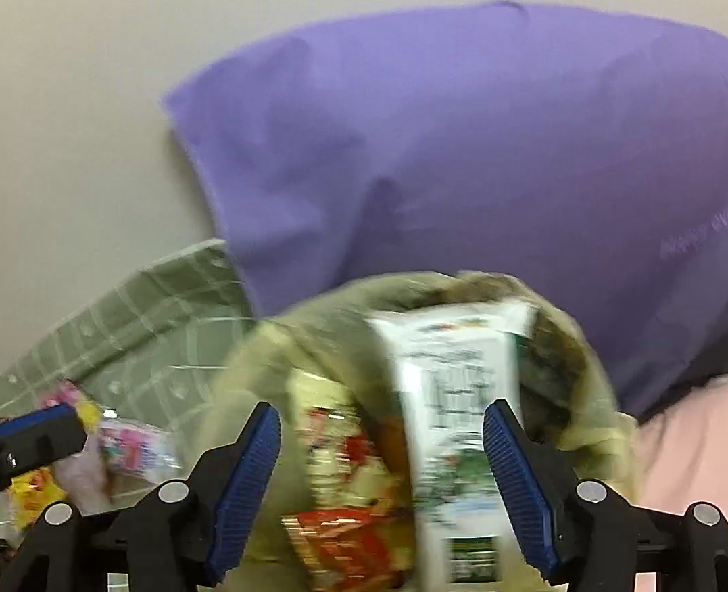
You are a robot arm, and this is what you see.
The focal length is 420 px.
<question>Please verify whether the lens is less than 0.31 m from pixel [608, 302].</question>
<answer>no</answer>
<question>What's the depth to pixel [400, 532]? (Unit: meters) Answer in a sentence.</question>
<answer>The z-distance from the camera to pixel [400, 532] is 0.218 m.</answer>
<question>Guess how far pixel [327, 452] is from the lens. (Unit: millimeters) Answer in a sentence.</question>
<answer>Pixel [327, 452] has a depth from the camera of 245 mm.</answer>
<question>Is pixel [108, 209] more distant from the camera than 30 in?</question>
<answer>no</answer>
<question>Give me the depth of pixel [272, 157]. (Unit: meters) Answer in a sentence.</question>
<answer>Looking through the camera, pixel [272, 157] is about 0.330 m away.</answer>
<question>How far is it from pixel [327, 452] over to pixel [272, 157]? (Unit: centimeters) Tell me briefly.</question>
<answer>Straight-line distance, pixel [327, 452] to pixel [272, 157]: 23.4 cm.</answer>
